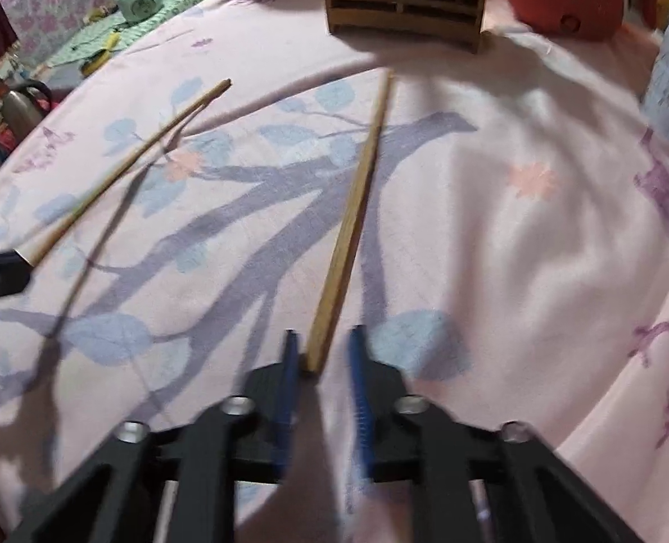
the surface at x=179, y=217 range from camera	17 centimeters.
the surface at x=306, y=533 observed depth	9 centimeters.
estimated depth of the surface at x=572, y=99	20 centimeters.
the surface at x=98, y=417-to-surface at x=364, y=35 depth gap	14 centimeters.
depth of the surface at x=65, y=231	17 centimeters.
depth to the surface at x=534, y=98	20 centimeters.
